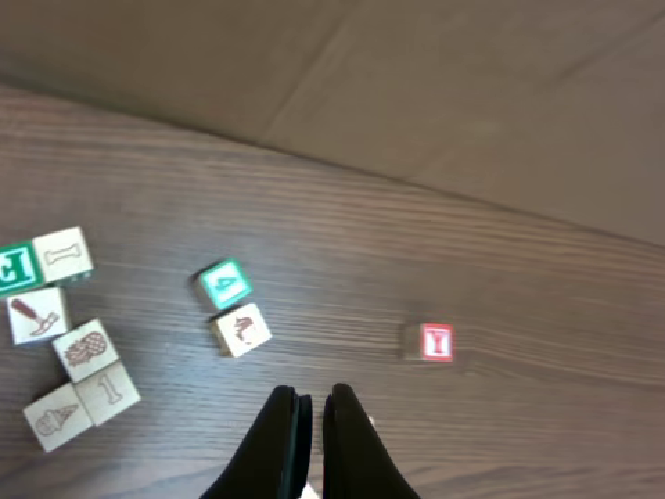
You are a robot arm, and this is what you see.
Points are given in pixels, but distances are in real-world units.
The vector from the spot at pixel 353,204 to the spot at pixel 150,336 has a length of 208 millimeters.
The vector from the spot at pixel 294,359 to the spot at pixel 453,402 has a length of 159 millimeters.
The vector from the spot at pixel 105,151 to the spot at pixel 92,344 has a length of 148 millimeters.
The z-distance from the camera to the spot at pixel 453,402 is 416 millimeters.
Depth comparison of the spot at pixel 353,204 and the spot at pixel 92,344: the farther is the spot at pixel 353,204.
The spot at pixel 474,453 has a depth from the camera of 414 millimeters.
